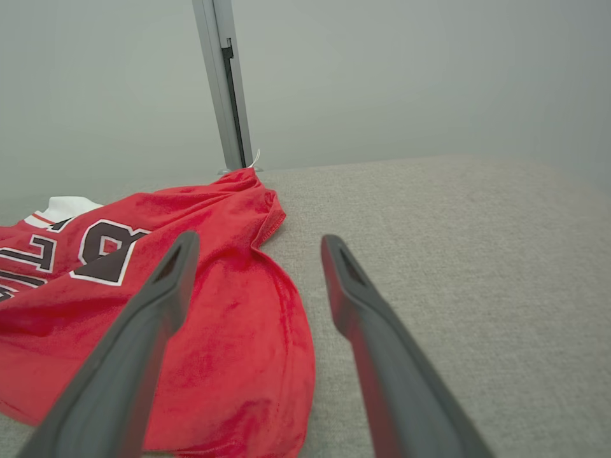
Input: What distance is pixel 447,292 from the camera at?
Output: ~219 mm
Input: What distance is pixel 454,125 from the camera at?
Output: ~661 mm
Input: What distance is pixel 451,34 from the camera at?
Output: ~566 mm
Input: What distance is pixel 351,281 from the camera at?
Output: ~89 mm
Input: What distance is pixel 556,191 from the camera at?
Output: ~331 mm
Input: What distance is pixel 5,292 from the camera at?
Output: ~187 mm
